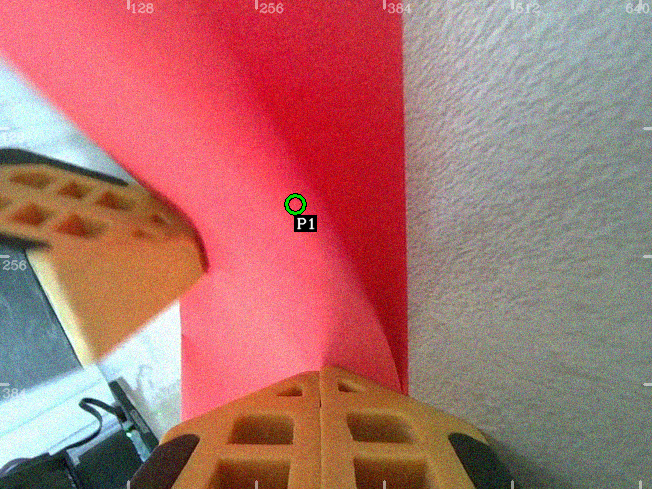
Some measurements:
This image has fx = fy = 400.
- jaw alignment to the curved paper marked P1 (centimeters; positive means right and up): [-1, 5]
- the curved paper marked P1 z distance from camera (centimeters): 7
